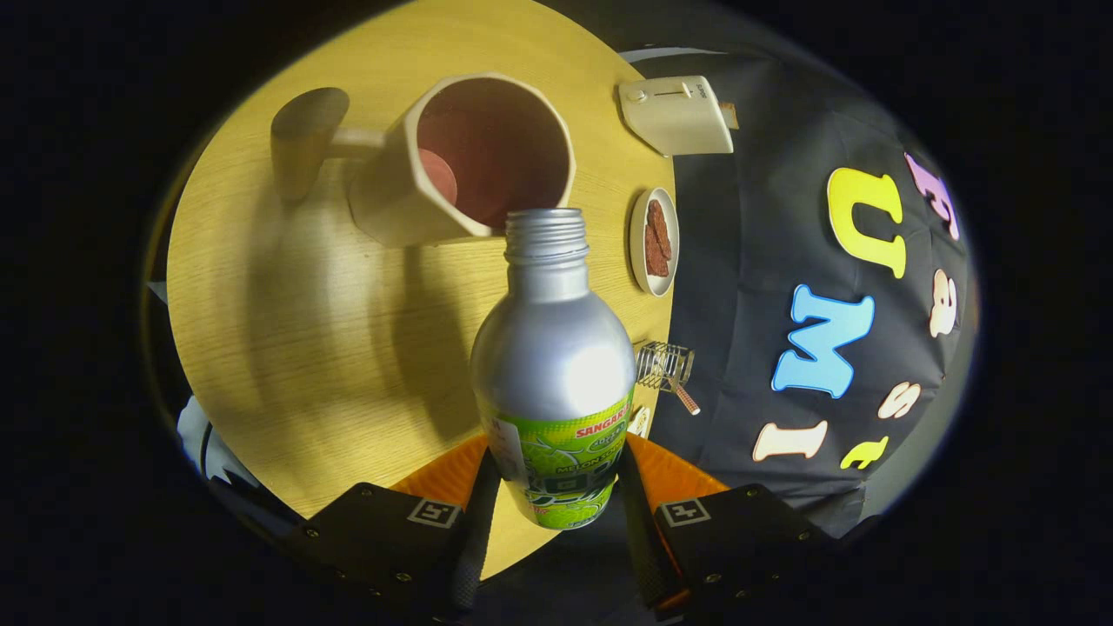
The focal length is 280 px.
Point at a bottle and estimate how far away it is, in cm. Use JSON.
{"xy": [550, 350], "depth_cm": 8.5}
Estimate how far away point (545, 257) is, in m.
0.08
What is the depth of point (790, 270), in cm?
53.2
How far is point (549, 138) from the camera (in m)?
0.13
